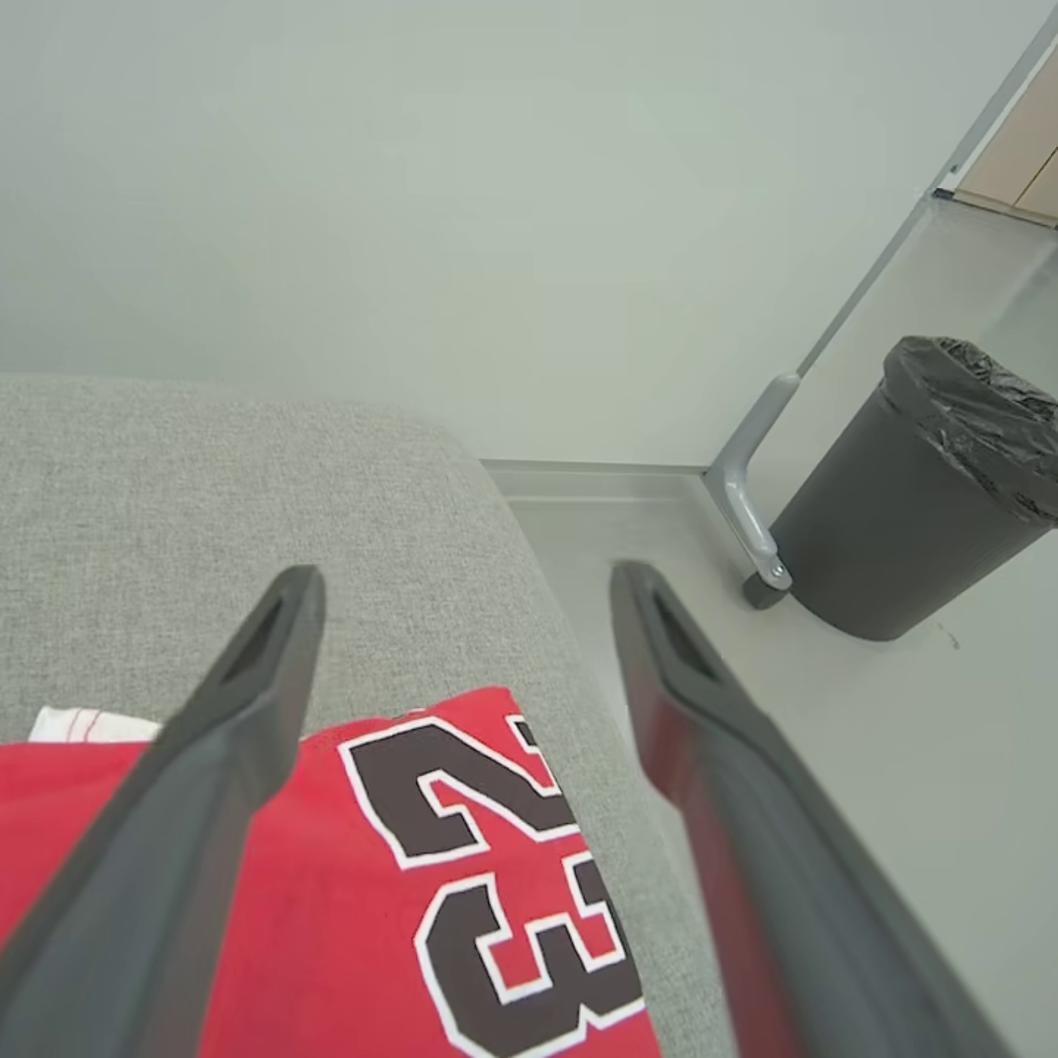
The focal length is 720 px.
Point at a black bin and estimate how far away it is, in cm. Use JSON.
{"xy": [939, 487], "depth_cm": 79.6}
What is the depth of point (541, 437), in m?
0.88
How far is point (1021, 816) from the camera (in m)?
0.91
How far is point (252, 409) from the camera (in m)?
0.40
